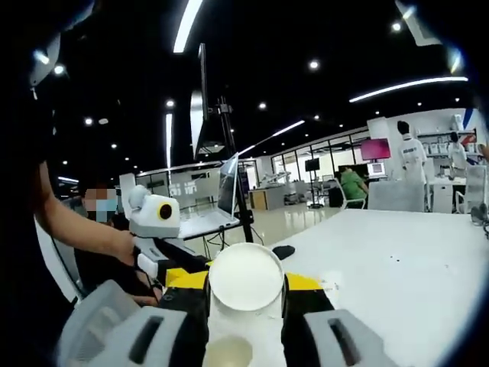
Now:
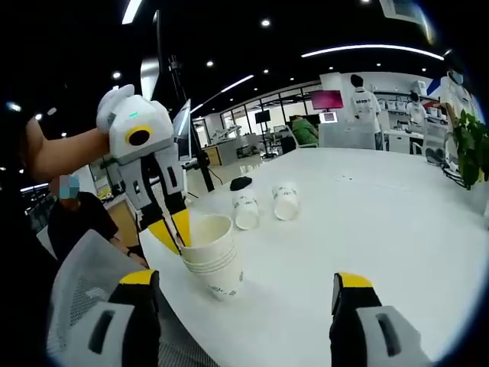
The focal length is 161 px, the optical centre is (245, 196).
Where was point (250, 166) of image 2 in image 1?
[295, 213]
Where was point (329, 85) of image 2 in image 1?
[376, 131]
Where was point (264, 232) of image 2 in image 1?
hidden
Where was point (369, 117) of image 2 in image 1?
[416, 168]
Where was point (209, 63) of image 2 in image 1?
[262, 105]
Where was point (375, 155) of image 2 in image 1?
[422, 220]
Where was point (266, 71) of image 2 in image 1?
[316, 117]
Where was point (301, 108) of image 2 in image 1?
[349, 156]
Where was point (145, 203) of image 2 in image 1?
moved
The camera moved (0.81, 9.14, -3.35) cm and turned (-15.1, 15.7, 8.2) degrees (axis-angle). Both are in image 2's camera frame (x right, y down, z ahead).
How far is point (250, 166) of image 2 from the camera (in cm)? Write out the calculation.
Match in image 1: (295, 213)
Lens distortion: small
With the camera's turn undone = (295, 213) rotated by (15.1, -15.7, -8.2) degrees = (248, 166)
Disparity in x = 248 − 250 = -2 px, too small to triangulate
Estimated depth ≈ 408.6 cm
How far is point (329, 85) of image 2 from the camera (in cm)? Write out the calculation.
Match in image 1: (376, 131)
Lens distortion: too large to triangulate
Estimated depth ≈ 337.2 cm
